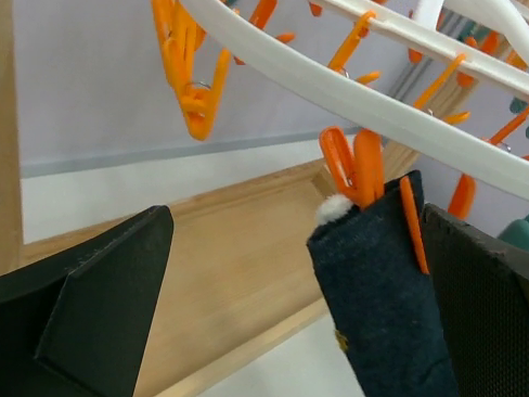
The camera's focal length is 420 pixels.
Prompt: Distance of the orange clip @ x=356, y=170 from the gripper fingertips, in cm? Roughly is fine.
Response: 7 centimeters

